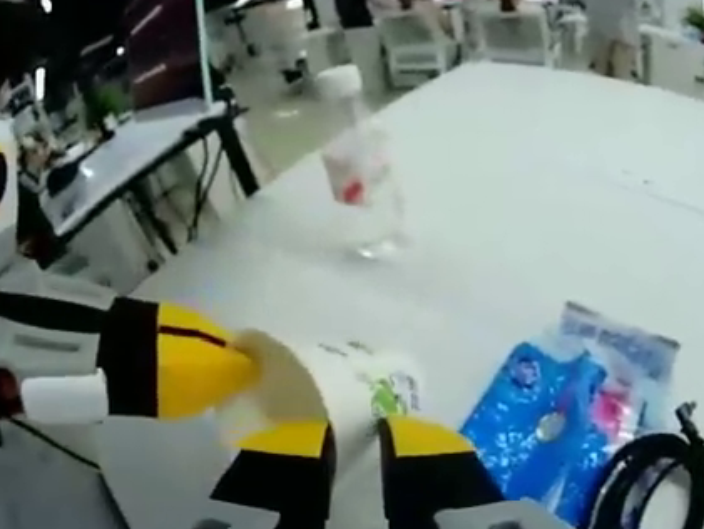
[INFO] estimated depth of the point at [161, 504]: 19.3 centimetres
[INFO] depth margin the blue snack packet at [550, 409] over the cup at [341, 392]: 5.8 centimetres
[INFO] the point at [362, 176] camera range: 27.9 centimetres
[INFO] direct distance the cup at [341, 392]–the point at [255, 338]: 3.7 centimetres
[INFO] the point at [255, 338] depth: 12.5 centimetres
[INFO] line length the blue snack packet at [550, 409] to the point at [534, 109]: 57.3 centimetres
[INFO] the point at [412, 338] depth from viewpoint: 26.6 centimetres
